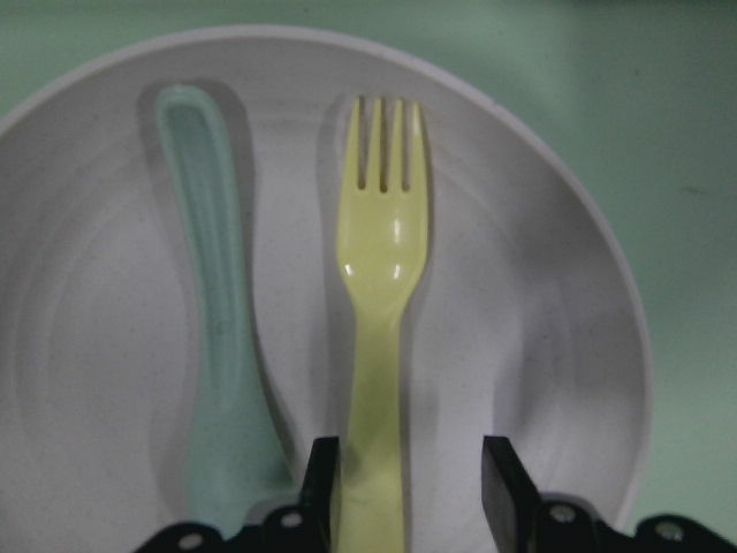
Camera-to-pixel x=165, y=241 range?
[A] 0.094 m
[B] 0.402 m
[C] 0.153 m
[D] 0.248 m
C

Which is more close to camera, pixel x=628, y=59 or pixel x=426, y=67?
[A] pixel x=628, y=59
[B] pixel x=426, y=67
B

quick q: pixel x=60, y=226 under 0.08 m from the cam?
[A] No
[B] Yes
A

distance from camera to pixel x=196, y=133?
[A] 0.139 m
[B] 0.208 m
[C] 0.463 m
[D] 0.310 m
A

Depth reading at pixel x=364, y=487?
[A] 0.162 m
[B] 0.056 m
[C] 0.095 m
A

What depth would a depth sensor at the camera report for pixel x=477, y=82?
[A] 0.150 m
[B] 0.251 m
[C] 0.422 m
A

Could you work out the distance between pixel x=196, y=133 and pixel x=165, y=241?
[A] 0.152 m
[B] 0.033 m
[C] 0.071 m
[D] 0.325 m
B

